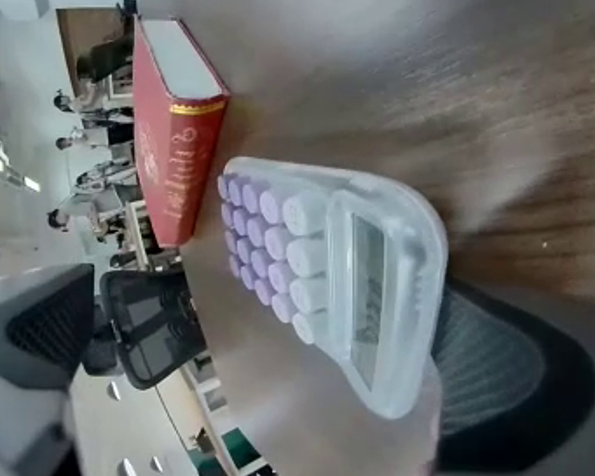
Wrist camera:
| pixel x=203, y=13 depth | 17.0 centimeters. |
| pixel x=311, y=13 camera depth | 9.7 centimeters. |
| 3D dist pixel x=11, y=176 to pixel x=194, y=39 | 565.2 centimeters. |
